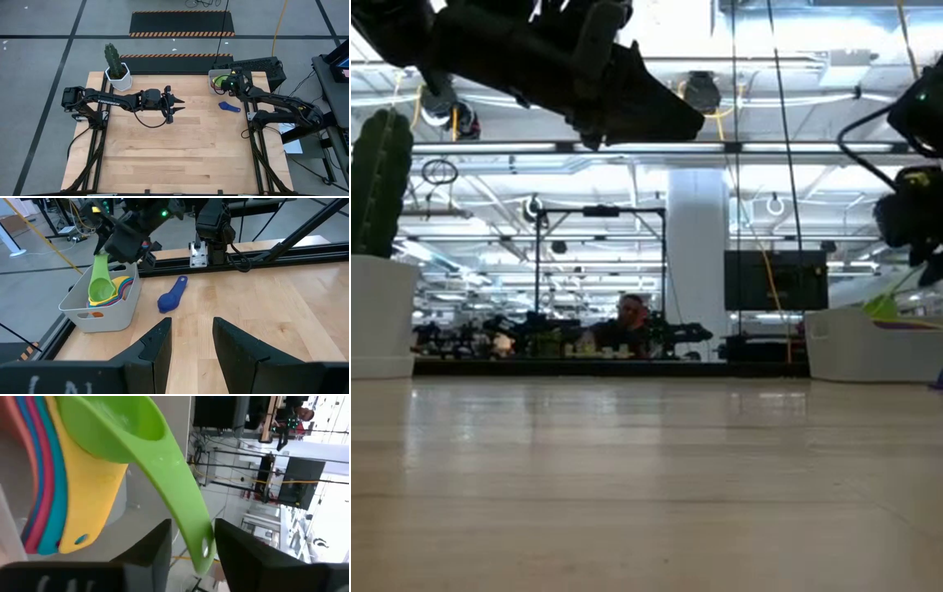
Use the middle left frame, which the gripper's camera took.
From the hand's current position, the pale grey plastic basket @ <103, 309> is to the left.
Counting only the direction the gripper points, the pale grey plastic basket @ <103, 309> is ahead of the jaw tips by 22.2 cm.
